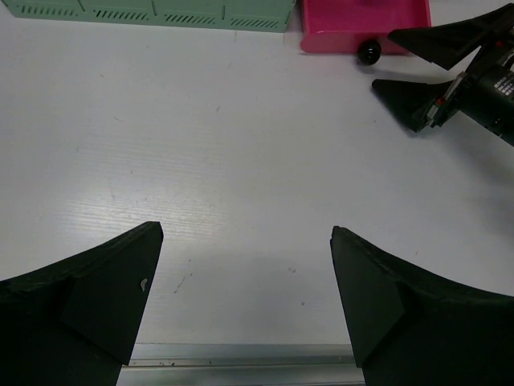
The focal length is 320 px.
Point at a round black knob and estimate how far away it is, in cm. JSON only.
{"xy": [370, 50], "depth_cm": 39.1}
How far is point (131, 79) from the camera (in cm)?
37.3
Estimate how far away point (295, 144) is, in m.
0.392
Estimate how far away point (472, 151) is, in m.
0.430
